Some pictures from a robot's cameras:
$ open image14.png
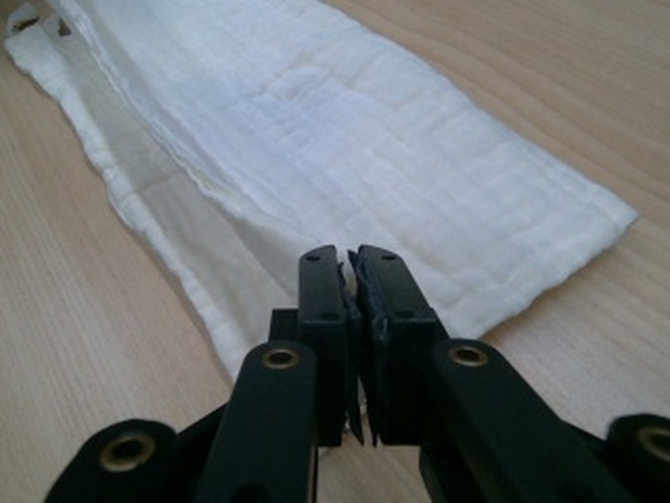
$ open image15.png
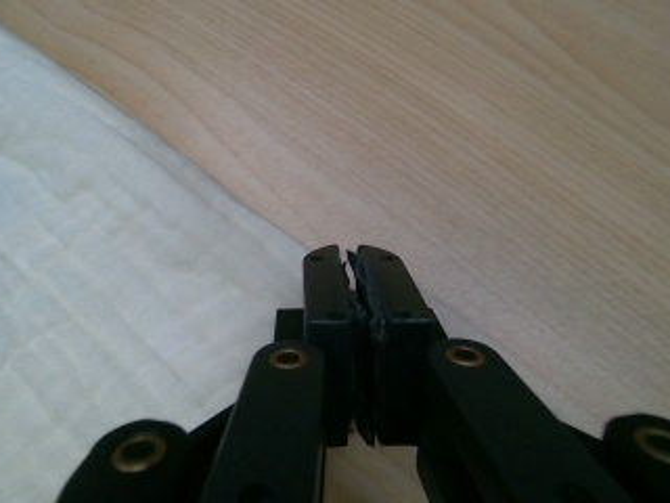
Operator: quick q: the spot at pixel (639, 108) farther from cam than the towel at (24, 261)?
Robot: yes
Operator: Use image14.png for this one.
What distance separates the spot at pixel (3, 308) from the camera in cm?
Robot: The photo places the spot at pixel (3, 308) at a depth of 16.4 centimetres.
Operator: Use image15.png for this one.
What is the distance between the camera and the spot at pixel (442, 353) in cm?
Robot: Measured from the camera, the spot at pixel (442, 353) is 7.1 centimetres away.
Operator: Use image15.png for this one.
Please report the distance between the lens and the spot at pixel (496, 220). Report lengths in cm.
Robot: From the lens, the spot at pixel (496, 220) is about 12.8 centimetres away.
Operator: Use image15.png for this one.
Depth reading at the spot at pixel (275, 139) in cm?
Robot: The photo places the spot at pixel (275, 139) at a depth of 13.7 centimetres.
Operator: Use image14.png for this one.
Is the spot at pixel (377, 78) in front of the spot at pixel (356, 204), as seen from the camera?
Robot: no
